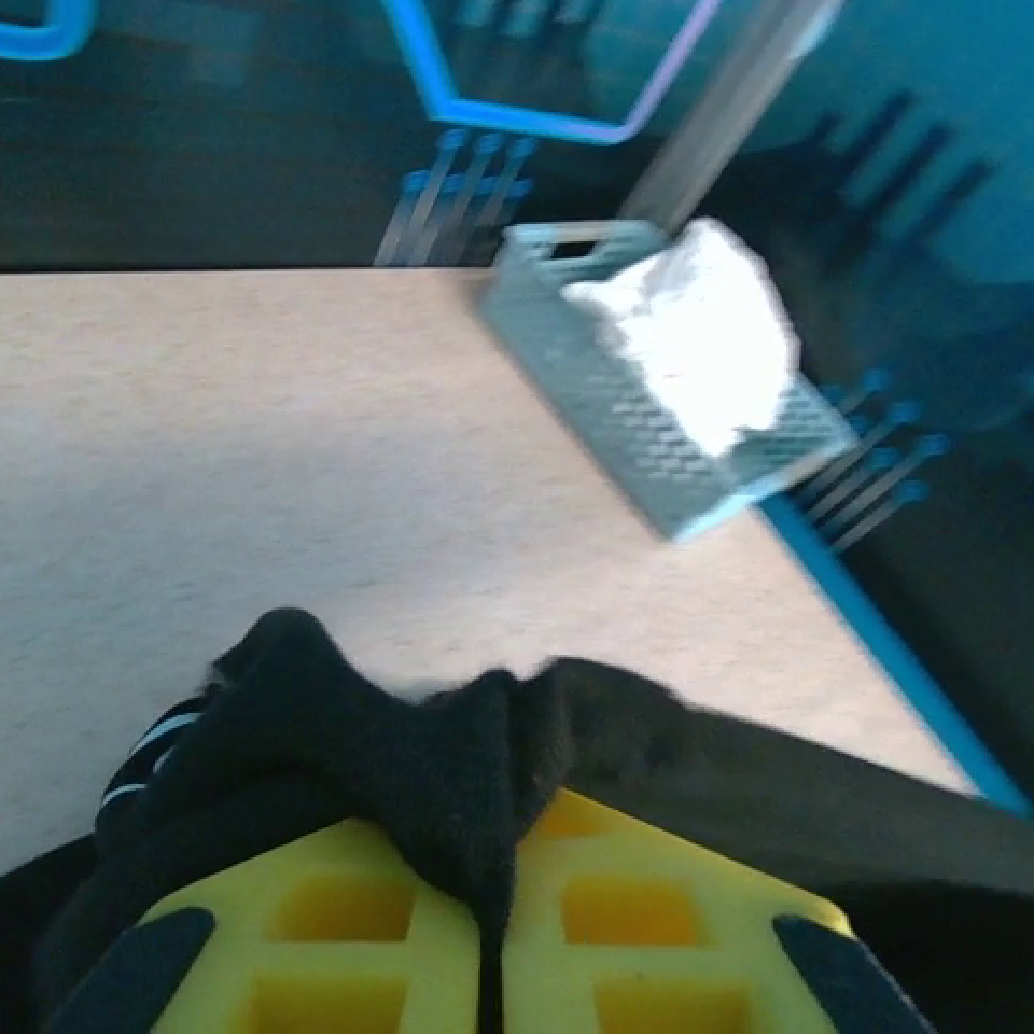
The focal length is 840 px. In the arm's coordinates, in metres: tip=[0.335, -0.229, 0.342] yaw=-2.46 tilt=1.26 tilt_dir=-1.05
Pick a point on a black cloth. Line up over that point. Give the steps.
Black cloth: pixel (416, 733)
Going straight down, the gripper lands at: (491, 823)
Offset right in the image ≈ -0.015 m
Offset up in the image ≈ 0.001 m
Image right, in the arm's axes = (cos(yaw), sin(yaw)) = (cos(-2.46), sin(-2.46)) = (-0.777, -0.630)
Image up, in the arm's axes = (-sin(yaw), cos(yaw)) = (0.630, -0.777)
Move = offset right · image right + offset up · image up = -0.015 · (-0.777, -0.630) + 0.001 · (0.630, -0.777) = (0.012, 0.009) m
Target = tip + move = (0.335, -0.229) + (0.012, 0.009) = (0.347, -0.220) m
Distance to move = √(0.012² + 0.009²) = 0.015 m
Already lined up (within 0.02 m)? 0.015 < 0.02, so yes
